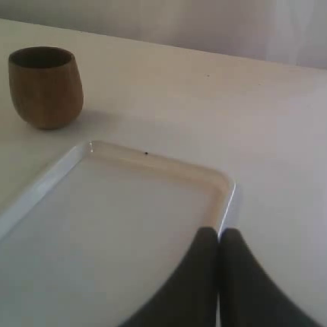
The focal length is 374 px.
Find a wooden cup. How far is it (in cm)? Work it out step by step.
Position in the image: (45, 86)
Opposite edges: (40, 46), (52, 129)
Size in the image = sqrt((52 - 40)^2 + (129 - 46)^2) = 84 px
Physical size ≈ 9.7 cm
Depth = focal length * physical size / size in the image = 374 * 9.7 / 84 = 43.2 cm
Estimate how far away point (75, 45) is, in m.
0.671
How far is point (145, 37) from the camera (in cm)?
72.9
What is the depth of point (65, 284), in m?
0.279
